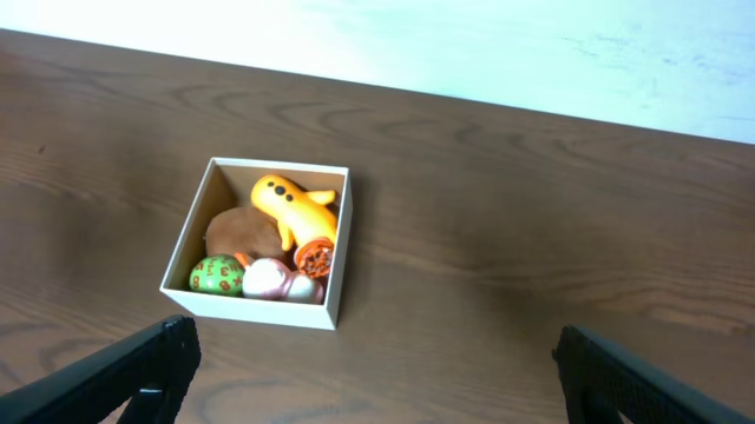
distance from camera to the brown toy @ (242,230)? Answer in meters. Approx. 0.47 meters
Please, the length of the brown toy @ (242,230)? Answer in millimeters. Approx. 87 millimeters
